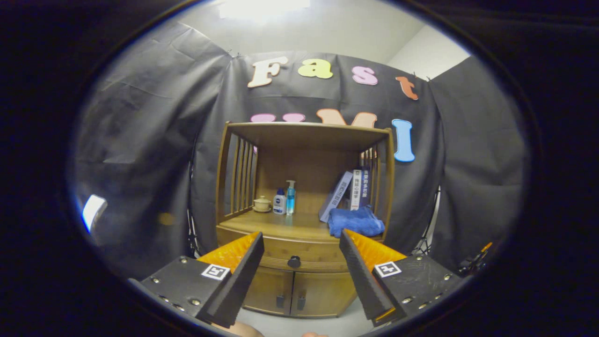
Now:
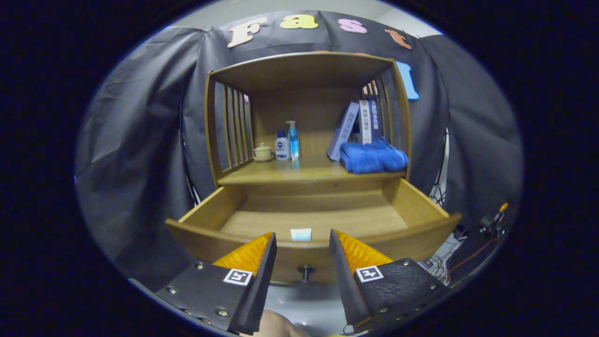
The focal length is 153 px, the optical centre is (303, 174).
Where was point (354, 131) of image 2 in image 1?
[345, 197]
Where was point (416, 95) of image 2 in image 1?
[412, 157]
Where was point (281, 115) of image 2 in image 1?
[283, 171]
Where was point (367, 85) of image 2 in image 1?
[364, 151]
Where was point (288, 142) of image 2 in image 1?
[285, 200]
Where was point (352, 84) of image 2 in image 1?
[352, 149]
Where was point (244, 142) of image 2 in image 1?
[247, 190]
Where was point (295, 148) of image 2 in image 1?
[290, 206]
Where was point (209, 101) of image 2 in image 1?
[224, 154]
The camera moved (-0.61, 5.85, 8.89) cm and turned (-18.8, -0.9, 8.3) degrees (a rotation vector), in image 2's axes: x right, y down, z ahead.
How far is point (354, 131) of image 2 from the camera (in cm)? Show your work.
Match in image 1: (345, 197)
Lens distortion: too large to triangulate
Estimated depth ≈ 56.5 cm
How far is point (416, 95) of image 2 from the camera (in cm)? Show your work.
Match in image 1: (412, 157)
Lens distortion: too large to triangulate
Estimated depth ≈ 57.9 cm
